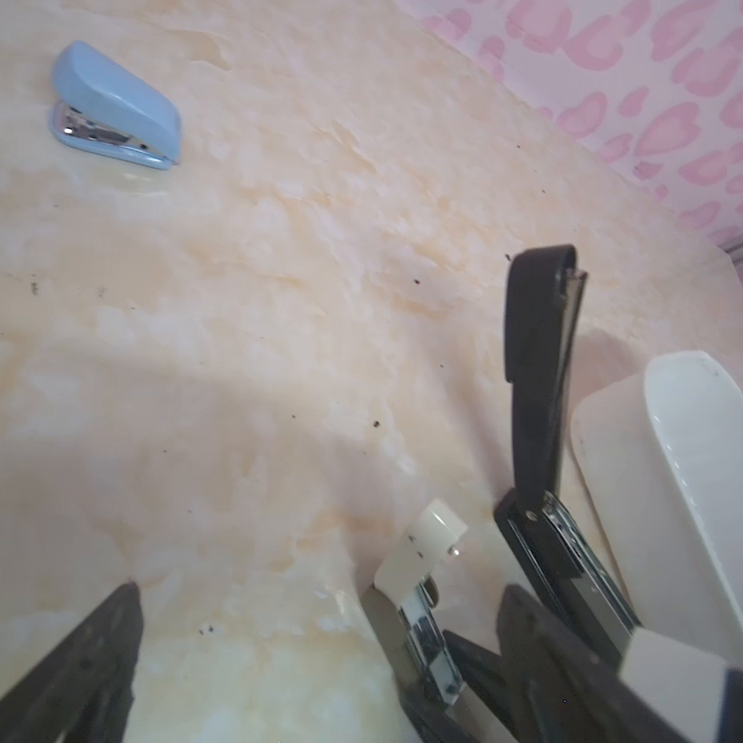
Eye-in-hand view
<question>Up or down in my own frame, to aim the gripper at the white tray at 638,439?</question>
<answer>down</answer>
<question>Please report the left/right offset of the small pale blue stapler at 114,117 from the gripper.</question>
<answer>95 mm left</answer>
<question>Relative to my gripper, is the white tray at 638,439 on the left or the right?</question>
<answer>right</answer>
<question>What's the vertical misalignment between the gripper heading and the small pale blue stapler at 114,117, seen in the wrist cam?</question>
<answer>100 mm up</answer>
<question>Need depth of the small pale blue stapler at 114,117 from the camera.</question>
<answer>203 mm</answer>
